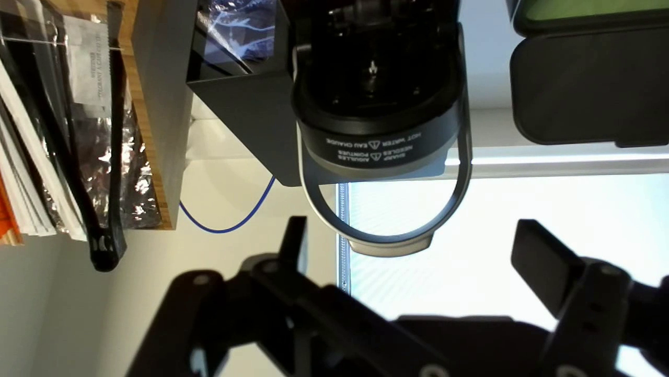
Can you tell me which is farther away, pixel [71, 186] or pixel [353, 208]?
Answer:
pixel [353, 208]
What's the depth to pixel [545, 297]?
Answer:
13.5 cm
Determine whether pixel [262, 226] is located at a distance greater than 40 cm from the camera. Return a boolean.
Answer:
true
What is the distance between the camera and pixel [646, 289]?
Answer:
11.3 cm
How far from pixel [121, 109] is pixel [9, 321]?
Answer:
73.2 cm
What distance separates pixel [9, 321] from the camera?
Answer:
76.4 cm
What's the distance from my viewpoint to pixel [121, 109]?
Answer:
31.4 cm
